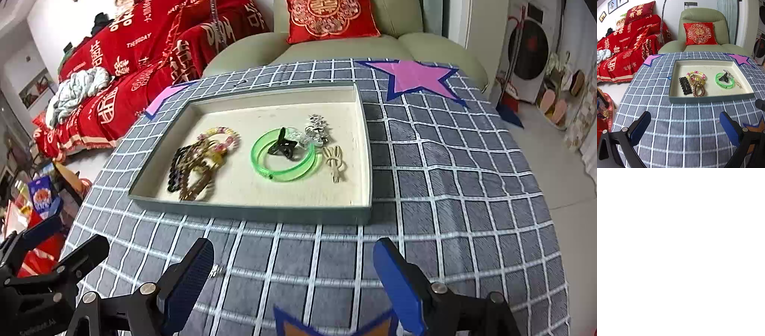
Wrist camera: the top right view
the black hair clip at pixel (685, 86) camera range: 280 mm
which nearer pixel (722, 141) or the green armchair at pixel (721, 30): Pixel (722, 141)
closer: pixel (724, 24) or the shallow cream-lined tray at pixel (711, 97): The shallow cream-lined tray at pixel (711, 97)
